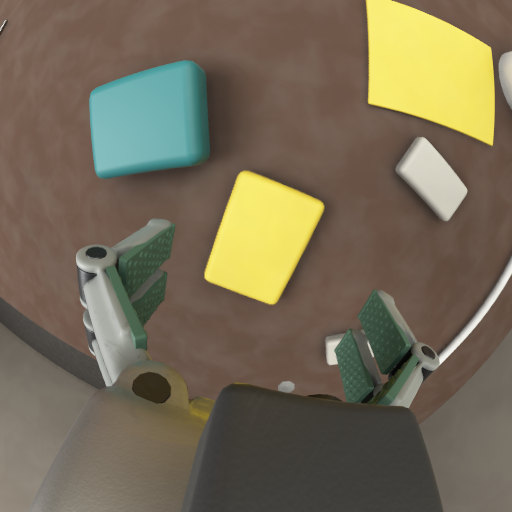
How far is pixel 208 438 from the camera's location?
0.069 ft

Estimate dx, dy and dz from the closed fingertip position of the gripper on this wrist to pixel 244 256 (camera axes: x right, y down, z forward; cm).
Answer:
(-1.7, -2.2, 11.8)

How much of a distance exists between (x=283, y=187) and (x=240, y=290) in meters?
0.12

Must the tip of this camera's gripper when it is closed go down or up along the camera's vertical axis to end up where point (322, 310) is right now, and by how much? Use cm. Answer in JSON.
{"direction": "down", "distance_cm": 4.5}

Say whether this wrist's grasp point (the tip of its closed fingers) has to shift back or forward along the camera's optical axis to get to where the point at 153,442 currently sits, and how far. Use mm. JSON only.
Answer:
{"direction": "back", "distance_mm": 103}

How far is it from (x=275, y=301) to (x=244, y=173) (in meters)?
0.14

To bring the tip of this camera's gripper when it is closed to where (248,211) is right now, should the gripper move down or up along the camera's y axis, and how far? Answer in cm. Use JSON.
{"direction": "up", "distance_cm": 6.5}

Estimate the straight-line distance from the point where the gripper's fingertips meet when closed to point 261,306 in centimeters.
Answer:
16.8

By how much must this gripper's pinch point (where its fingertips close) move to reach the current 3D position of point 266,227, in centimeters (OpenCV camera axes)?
(0.5, -5.0, 10.3)

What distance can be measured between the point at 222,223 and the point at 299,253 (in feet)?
0.27

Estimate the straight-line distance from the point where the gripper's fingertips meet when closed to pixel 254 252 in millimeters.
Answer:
118

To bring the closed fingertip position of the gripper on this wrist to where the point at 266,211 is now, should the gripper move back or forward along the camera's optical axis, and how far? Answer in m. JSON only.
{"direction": "forward", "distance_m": 0.097}

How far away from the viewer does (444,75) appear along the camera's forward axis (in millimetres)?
157

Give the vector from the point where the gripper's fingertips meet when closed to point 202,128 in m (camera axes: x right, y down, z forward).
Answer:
(-0.051, -0.132, 0.055)

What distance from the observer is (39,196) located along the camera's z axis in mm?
260

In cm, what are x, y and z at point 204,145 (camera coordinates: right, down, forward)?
(-4.5, -9.7, 19.8)

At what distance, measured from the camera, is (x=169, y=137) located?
182 millimetres

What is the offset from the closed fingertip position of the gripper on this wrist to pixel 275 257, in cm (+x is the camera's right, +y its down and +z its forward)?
(1.5, -2.1, 11.6)

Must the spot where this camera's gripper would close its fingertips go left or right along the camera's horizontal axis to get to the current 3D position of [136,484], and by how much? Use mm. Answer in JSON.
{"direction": "left", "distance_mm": 23}

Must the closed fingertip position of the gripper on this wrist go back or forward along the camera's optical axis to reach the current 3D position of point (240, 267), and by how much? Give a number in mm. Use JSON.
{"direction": "forward", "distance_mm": 124}
